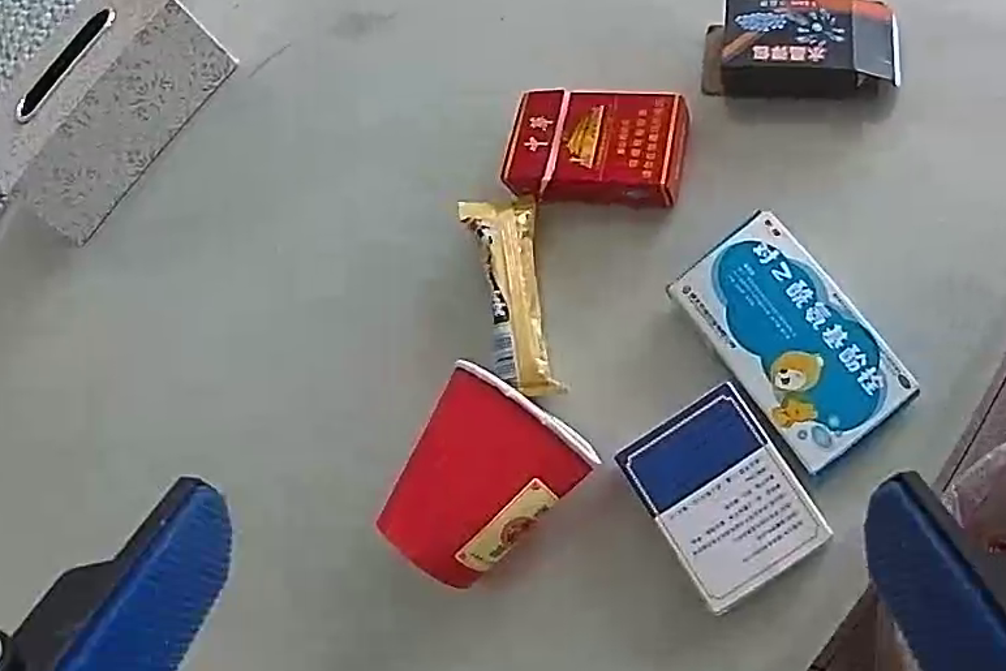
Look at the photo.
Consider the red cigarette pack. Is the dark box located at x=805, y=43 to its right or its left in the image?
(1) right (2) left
1
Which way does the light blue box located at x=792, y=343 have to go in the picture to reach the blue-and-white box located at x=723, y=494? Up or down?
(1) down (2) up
1
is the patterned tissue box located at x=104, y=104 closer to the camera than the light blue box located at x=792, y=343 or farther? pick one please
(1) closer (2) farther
2
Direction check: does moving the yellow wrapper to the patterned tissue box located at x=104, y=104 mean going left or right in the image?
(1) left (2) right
1
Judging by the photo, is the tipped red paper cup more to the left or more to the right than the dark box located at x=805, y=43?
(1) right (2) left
2
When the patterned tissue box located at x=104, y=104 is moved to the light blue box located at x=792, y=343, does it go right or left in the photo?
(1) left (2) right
2
